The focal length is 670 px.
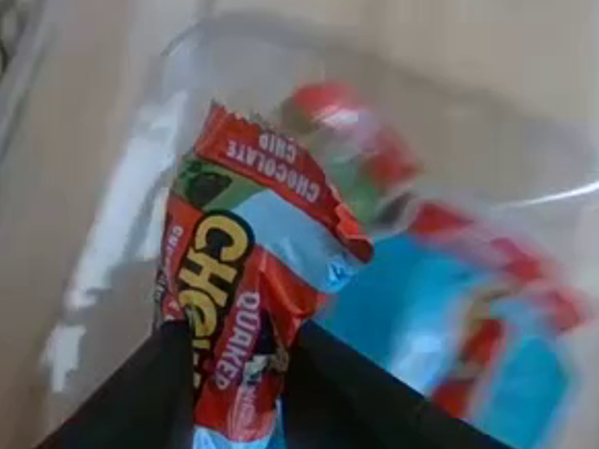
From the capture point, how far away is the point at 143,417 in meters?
0.068

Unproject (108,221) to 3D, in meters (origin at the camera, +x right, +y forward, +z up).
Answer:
(-0.051, 0.171, 0.001)

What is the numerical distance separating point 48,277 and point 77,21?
0.233 feet

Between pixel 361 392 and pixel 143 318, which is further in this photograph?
pixel 143 318

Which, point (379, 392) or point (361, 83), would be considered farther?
point (361, 83)

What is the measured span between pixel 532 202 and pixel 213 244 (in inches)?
4.96

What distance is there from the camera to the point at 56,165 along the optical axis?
0.169 m

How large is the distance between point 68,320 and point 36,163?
0.042 metres

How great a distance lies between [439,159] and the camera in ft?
0.644

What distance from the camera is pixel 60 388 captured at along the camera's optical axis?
0.162m

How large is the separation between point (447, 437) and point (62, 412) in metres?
0.121

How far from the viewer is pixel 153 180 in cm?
17.5

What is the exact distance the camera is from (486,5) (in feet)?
0.680

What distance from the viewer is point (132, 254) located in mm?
171

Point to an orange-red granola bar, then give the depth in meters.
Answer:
(248, 293), 0.101 meters

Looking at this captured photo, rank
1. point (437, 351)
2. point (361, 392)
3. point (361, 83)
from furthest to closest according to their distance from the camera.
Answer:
point (361, 83) > point (437, 351) > point (361, 392)

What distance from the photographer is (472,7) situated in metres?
0.206

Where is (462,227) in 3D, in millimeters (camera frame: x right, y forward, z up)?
(39, 175, -1)
